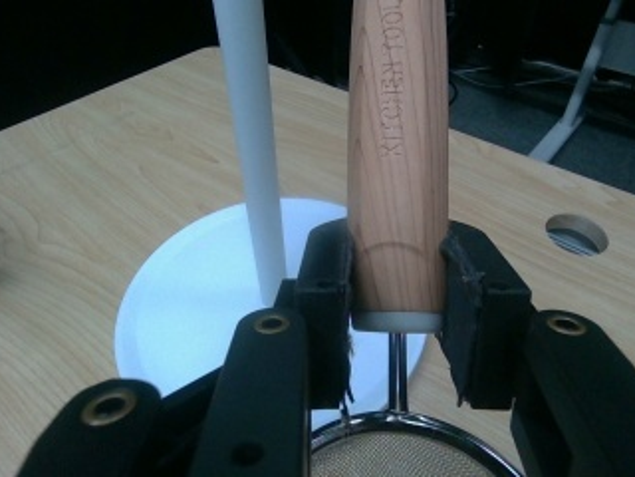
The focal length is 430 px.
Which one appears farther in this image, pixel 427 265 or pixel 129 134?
pixel 129 134

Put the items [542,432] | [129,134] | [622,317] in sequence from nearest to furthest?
[542,432] → [622,317] → [129,134]

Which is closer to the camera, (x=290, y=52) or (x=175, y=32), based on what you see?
(x=175, y=32)

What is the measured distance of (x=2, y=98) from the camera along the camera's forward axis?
92.8 centimetres

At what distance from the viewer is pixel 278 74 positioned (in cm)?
57.3

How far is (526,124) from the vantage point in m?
1.511

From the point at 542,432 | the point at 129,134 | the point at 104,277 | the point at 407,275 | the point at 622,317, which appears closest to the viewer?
the point at 542,432

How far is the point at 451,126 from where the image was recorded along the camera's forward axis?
151.8cm

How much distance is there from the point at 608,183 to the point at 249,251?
52.70 inches

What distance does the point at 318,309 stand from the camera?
76 millimetres

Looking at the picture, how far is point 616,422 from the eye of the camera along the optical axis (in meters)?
0.048

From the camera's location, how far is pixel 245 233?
0.348 metres

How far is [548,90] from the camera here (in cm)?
165.9

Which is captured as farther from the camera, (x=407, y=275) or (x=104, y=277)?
(x=104, y=277)

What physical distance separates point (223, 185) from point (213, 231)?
0.074 m

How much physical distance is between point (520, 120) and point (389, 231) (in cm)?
167.5

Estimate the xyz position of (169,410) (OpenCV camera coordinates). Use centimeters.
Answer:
(-2.1, 2.5, 6.4)

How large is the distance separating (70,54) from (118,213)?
80.0cm

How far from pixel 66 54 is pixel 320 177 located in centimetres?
86.5

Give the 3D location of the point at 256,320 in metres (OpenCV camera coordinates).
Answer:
(-0.010, 0.014, 0.073)

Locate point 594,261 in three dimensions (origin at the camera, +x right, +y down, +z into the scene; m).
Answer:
(0.218, 0.018, 0.323)

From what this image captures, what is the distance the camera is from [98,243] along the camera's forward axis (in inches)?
14.33

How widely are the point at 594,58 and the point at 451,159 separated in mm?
1214
